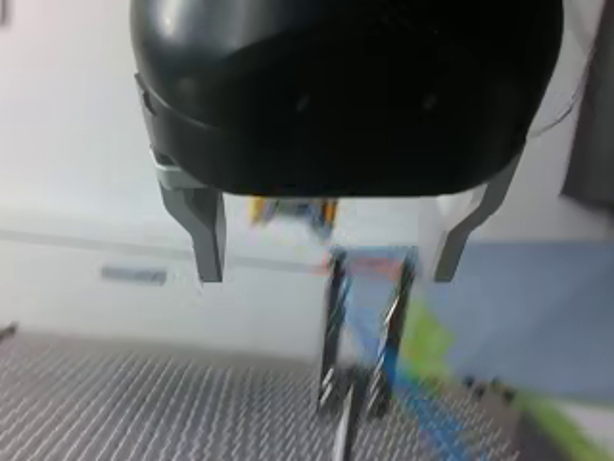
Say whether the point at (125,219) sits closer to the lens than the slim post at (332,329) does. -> no
